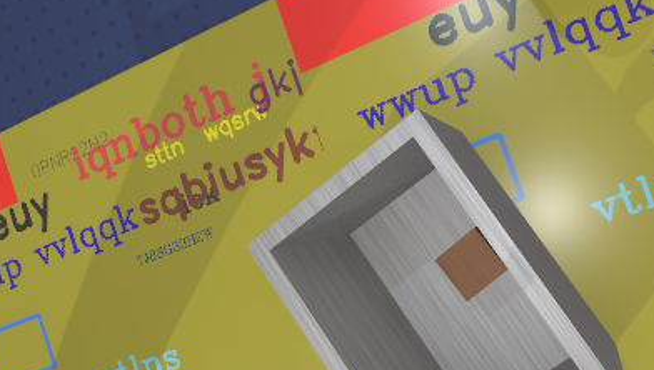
Which is farther away in this picture, the cube @ (x=471, y=264) or the bin @ (x=431, y=345)?
bin
What's the depth to the surface at (x=162, y=195)? I need it in cm.
31
Estimate how far from the lens the surface at (x=12, y=54) is. I need it in cm.
154
How far into the scene is the surface at (x=75, y=105), counting from the camera? I need it in cm.
34
